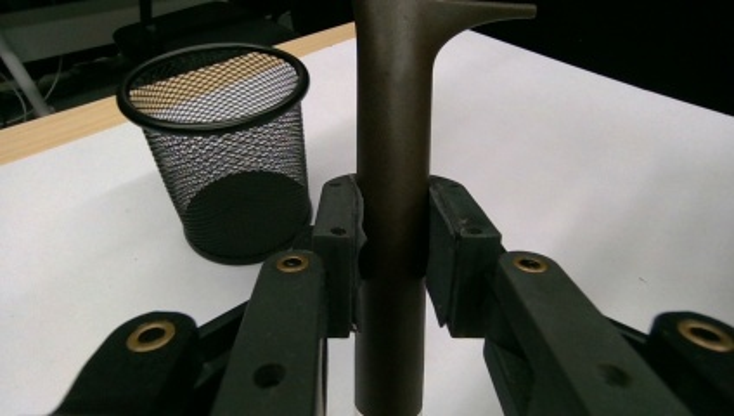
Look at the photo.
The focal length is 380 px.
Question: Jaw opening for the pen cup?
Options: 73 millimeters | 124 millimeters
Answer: 73 millimeters

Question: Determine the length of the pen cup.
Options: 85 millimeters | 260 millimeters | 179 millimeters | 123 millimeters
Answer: 123 millimeters

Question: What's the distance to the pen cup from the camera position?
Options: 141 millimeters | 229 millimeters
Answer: 229 millimeters

